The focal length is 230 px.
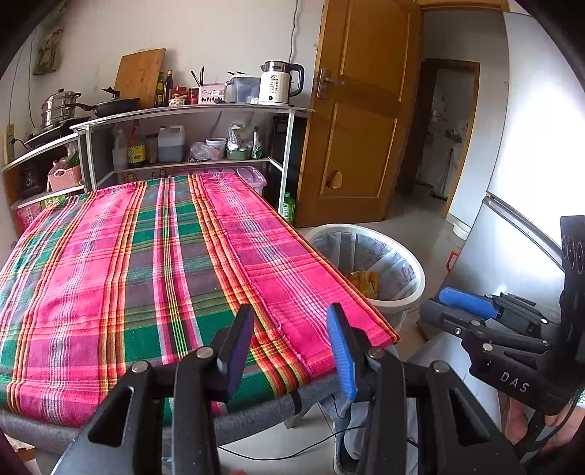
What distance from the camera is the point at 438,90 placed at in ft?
6.630

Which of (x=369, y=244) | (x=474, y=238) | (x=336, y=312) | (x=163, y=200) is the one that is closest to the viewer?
(x=336, y=312)

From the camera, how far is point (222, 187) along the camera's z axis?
0.483m

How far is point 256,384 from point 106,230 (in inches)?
13.79

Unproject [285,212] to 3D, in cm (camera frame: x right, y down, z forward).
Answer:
(-2.0, -22.5, 129.3)

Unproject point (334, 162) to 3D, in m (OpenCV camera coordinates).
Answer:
(0.272, -0.532, 1.254)

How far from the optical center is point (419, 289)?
337mm

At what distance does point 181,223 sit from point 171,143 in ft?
3.376

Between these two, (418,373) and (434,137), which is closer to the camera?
(418,373)

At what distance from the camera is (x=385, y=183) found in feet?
4.935

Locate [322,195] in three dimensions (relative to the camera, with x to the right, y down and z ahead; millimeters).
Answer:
(206, -346, 1361)

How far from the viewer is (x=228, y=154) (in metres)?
1.225

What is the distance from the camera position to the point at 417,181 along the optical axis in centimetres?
272.2

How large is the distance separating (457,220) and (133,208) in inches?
107.93

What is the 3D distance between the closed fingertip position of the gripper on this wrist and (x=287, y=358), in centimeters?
6.6

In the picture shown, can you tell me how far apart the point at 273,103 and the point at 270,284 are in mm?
955

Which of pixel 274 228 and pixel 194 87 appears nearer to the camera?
pixel 274 228

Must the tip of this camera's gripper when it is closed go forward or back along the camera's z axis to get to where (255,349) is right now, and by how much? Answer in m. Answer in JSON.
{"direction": "forward", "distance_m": 0.047}

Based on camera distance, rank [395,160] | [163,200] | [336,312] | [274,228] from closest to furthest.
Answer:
1. [336,312]
2. [274,228]
3. [163,200]
4. [395,160]

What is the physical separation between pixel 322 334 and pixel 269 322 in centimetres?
5.0

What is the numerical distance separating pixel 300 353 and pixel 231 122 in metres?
1.467

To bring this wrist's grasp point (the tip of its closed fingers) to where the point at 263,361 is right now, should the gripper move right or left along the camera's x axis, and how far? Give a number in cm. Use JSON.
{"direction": "left", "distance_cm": 2.0}

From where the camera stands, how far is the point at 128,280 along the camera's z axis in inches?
8.42

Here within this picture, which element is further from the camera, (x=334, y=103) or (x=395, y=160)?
(x=395, y=160)

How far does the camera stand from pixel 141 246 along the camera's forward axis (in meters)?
0.274

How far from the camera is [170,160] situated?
1.104 m

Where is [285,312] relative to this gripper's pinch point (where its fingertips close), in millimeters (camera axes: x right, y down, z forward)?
(-4, 26, 86)
